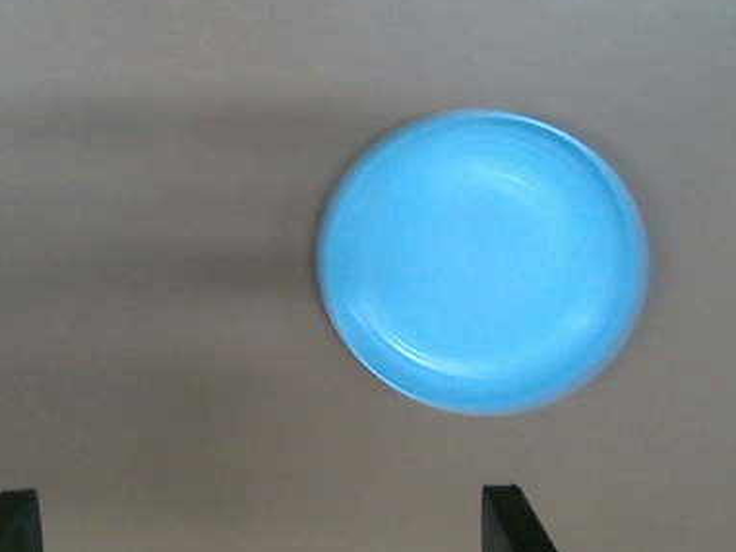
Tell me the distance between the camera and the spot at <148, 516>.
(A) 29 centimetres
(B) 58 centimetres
(B)
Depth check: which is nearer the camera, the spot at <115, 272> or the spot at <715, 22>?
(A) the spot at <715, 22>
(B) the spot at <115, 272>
(A)
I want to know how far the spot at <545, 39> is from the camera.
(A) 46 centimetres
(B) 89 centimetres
(A)
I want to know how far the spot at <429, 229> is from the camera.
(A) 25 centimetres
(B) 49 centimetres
(B)
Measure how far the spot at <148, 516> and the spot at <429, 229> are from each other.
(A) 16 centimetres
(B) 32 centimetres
(B)
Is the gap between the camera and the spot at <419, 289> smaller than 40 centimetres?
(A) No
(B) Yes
(A)
